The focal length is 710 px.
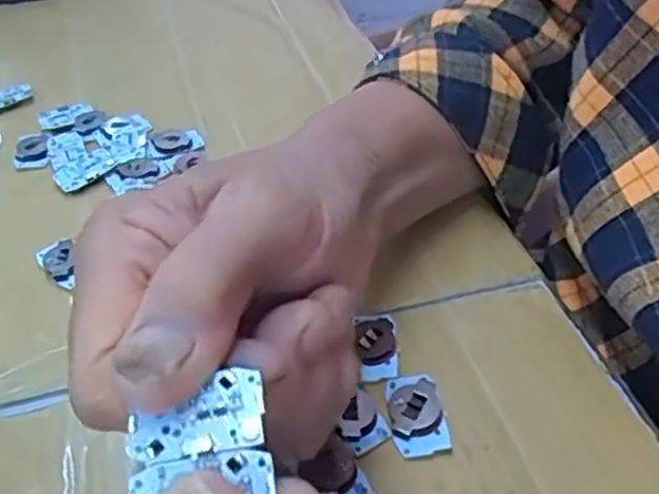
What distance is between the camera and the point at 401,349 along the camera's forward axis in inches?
10.45

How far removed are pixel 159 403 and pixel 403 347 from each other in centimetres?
13.0

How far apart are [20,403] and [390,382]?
0.132 metres

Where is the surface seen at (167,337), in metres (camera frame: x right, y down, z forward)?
(-0.037, 0.020, 0.160)

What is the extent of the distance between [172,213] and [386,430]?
0.106m

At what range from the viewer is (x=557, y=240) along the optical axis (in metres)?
0.351

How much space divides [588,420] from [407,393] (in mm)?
61

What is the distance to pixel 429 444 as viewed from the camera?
0.241 meters

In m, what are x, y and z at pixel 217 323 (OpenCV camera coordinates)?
(-0.026, 0.017, 0.164)

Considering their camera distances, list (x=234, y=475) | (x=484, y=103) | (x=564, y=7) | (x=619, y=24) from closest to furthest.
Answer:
(x=234, y=475) < (x=619, y=24) < (x=484, y=103) < (x=564, y=7)

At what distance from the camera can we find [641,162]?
10.48 inches

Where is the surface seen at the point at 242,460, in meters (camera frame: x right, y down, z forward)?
(-0.018, 0.044, 0.151)

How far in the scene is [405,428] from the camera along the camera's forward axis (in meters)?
0.243

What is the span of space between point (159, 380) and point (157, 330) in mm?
13

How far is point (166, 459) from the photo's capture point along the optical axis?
5.97 inches

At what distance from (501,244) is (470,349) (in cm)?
6.1

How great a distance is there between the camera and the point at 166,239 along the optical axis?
0.614 ft

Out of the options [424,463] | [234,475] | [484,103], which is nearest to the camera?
[234,475]

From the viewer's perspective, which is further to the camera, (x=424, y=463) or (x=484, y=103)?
(x=484, y=103)

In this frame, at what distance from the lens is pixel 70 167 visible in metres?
0.341

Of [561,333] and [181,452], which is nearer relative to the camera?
[181,452]

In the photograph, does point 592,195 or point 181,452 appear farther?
point 592,195

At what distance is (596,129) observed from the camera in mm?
283
